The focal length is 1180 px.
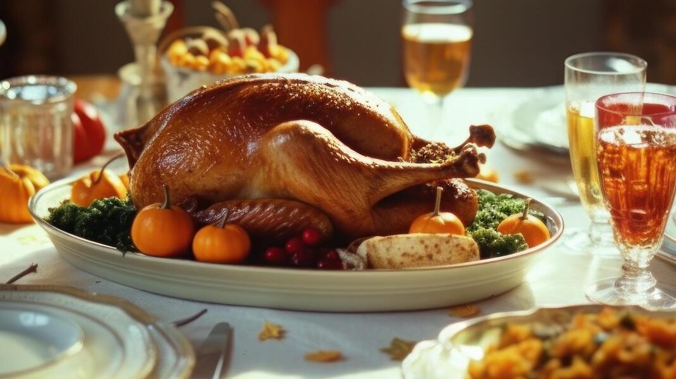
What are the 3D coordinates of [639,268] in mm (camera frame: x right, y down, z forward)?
(339, 88, 1322)

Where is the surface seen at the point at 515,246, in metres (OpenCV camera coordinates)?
(0.20, 0.06, 1.31)

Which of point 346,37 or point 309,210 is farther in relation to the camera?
point 346,37

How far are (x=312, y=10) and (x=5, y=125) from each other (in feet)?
3.69

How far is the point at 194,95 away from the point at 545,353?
0.59 metres

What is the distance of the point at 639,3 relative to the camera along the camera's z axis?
3.50 m

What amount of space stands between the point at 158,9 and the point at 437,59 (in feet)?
1.50

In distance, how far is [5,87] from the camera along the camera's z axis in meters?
1.76

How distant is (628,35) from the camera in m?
3.54

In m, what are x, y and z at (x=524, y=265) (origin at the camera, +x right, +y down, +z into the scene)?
(0.21, 0.08, 1.30)

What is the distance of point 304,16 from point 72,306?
1.71m

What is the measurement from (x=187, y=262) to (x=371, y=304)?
0.67ft

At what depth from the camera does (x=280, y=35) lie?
8.93 ft

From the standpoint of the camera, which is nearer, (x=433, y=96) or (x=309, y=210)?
(x=309, y=210)

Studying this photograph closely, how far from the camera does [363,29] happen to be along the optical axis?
3829 mm

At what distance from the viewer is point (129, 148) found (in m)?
1.46

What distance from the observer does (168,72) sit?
1.88 metres

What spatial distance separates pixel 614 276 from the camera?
4.51ft

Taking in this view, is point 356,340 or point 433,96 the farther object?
point 433,96

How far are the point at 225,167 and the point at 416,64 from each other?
0.65m

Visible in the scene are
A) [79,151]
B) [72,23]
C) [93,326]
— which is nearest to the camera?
[93,326]

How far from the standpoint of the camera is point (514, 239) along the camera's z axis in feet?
4.30

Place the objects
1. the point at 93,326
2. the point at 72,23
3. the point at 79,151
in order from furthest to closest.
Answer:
the point at 72,23, the point at 79,151, the point at 93,326
